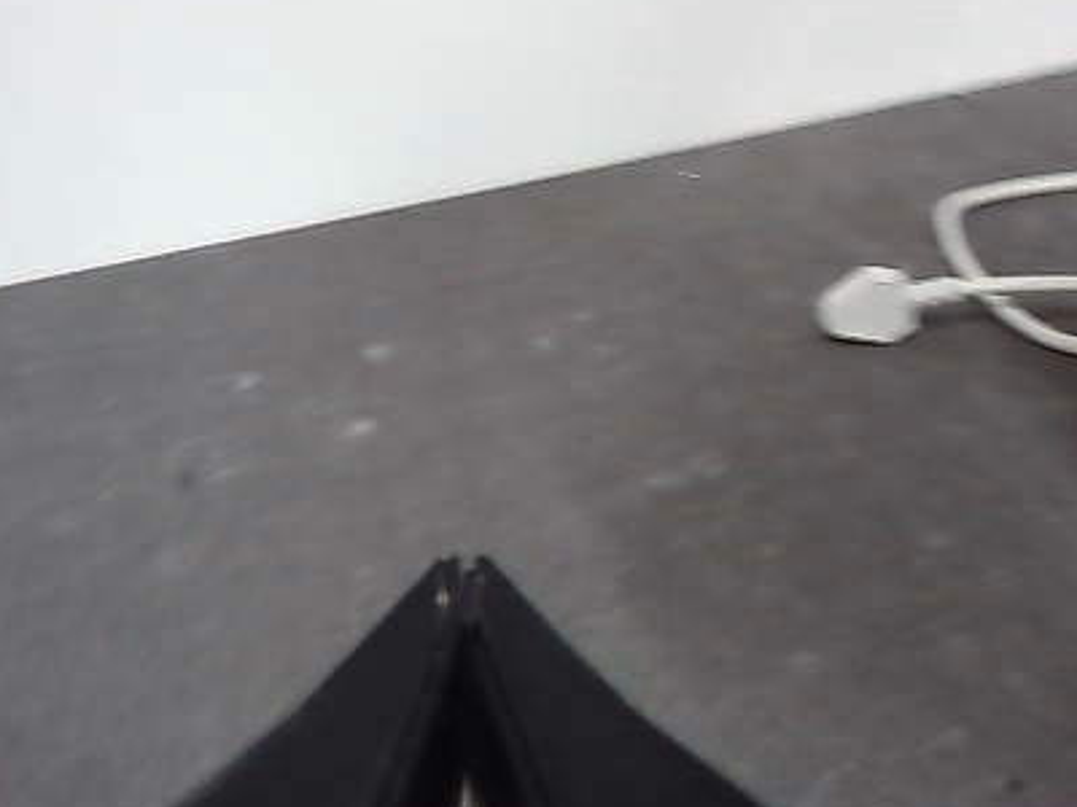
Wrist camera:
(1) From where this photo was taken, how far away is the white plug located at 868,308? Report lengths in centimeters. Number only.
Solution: 53.1
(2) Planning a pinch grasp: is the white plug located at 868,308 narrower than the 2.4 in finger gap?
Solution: Yep.
